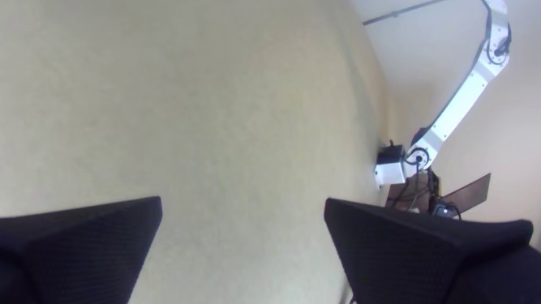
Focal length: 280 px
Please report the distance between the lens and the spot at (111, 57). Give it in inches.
About 7.2 in
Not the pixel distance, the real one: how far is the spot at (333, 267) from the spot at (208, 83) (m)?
About 0.328 m
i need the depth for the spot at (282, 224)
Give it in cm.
About 31.9 cm
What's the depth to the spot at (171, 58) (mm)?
About 226 mm
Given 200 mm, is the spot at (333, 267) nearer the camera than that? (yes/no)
No
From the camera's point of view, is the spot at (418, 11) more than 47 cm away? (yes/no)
Yes
